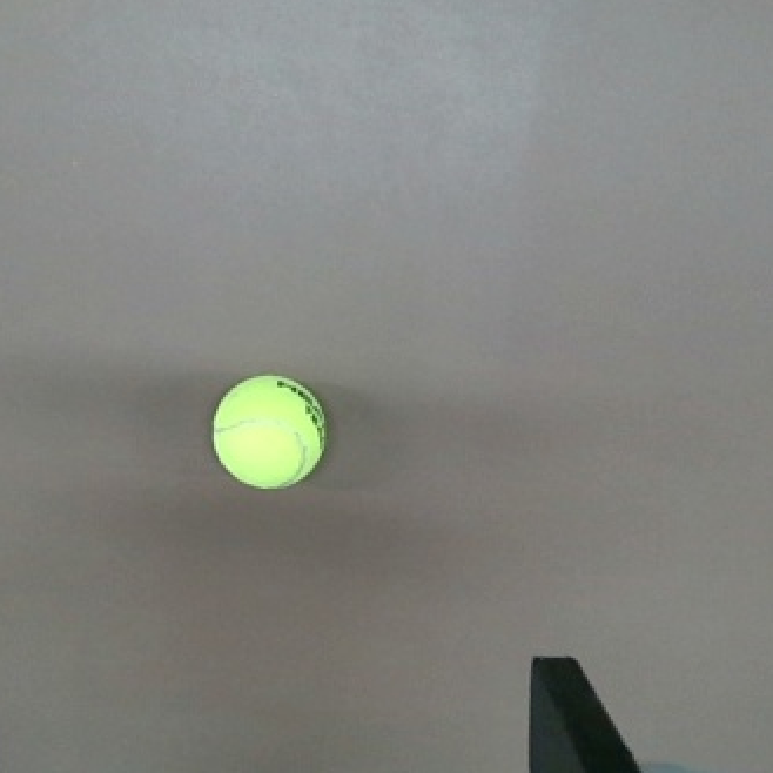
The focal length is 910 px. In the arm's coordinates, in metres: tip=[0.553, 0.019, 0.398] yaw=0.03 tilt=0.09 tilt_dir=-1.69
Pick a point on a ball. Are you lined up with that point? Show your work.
Ball: at (271, 431)
Spot straight below the gripper: (313, 322)
Gap right in the image: about -0.021 m
Gap up in the image: about -0.047 m
Image right, in the arm's axes = (cos(yaw), sin(yaw)) = (cos(0.03), sin(0.03)) = (1.000, 0.030)
Image up, in the arm's axes = (-sin(yaw), cos(yaw)) = (-0.030, 1.000)
Move = gap right * image right + gap up * image up = -0.021 * (1.000, 0.030) + (-0.047) * (-0.030, 1.000) = (-0.020, -0.048) m
Target = tip + move = (0.553, 0.019) + (-0.020, -0.048) = (0.533, -0.029) m
Length of the move = sqrt((-0.020)^2 + (-0.048)^2) = 0.052 m
Lined up (within 0.02 m)? 0.052 >= 0.02, so no
